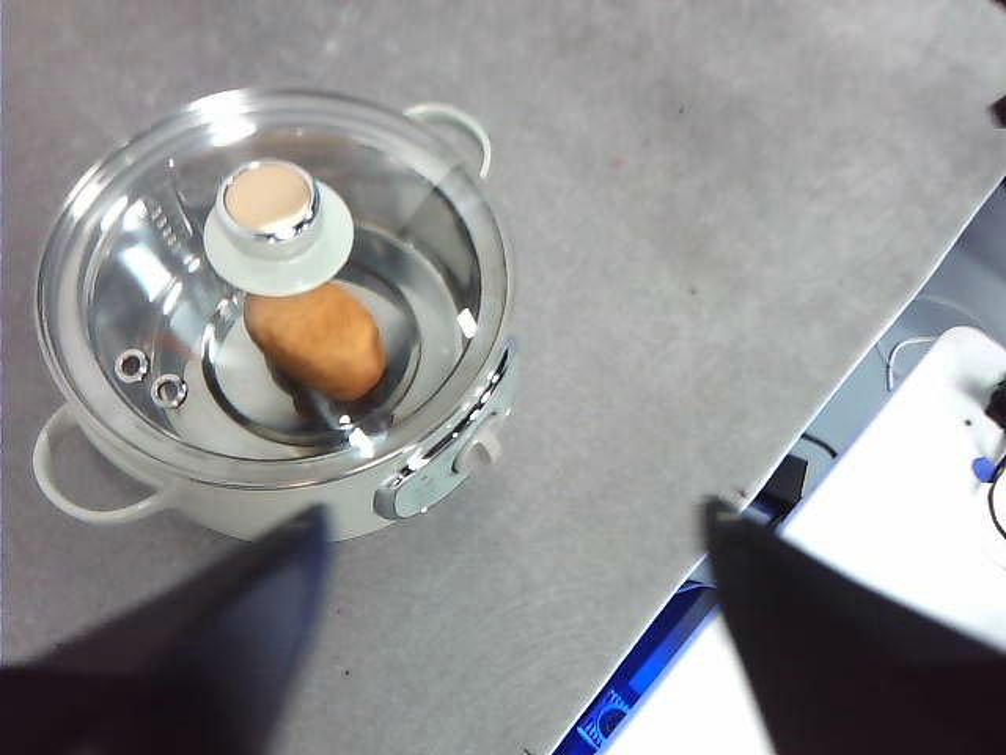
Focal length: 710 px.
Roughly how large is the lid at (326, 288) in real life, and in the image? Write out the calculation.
Real size ~ 23.6 cm
Endpoints: (38, 288), (506, 288)
Size in pixels = 506 - 38 = 468 px
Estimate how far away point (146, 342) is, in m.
0.410
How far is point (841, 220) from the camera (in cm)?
61.0
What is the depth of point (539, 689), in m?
0.437
